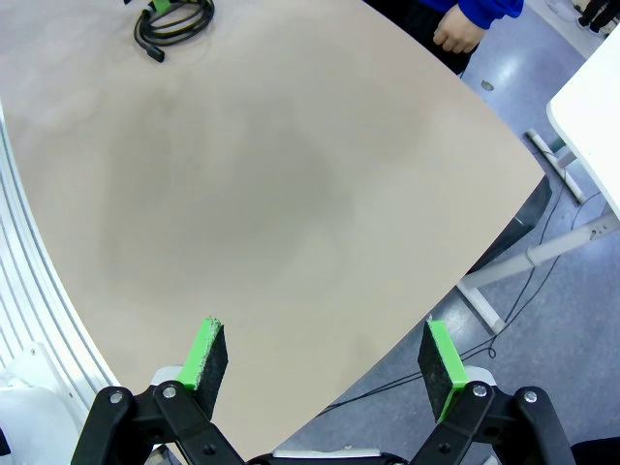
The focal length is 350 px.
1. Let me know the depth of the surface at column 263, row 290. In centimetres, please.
34.6
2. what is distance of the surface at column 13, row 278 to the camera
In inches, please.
17.4
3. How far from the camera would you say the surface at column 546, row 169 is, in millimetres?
1548
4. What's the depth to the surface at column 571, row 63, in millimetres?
1991
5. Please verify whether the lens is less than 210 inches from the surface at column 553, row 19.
yes
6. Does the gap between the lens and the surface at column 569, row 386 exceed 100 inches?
no
